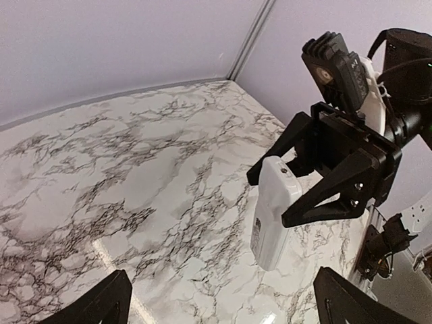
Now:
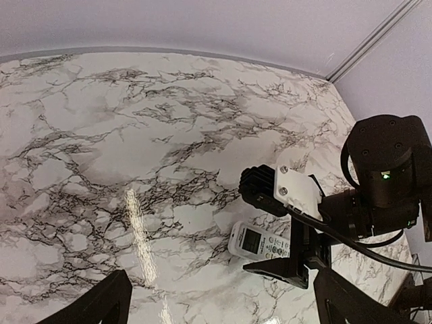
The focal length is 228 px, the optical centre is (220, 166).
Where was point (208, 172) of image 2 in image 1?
[115, 203]
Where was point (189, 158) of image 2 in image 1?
[96, 197]
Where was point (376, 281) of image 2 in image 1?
[329, 246]
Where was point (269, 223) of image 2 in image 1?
[184, 230]
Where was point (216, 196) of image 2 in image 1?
[126, 222]
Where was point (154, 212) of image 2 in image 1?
[77, 251]
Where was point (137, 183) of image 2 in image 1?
[58, 231]
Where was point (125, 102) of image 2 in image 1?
[35, 167]
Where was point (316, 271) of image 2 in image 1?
[250, 258]
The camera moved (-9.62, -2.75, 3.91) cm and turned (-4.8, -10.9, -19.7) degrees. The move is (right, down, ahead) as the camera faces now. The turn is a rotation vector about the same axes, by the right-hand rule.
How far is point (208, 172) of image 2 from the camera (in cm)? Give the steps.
In image 1: (115, 203)
Lens distortion: too large to triangulate
Depth by eye ≈ 34.6 cm
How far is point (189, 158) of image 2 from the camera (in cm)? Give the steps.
In image 1: (96, 197)
Lens distortion: too large to triangulate
Depth by eye ≈ 34.2 cm
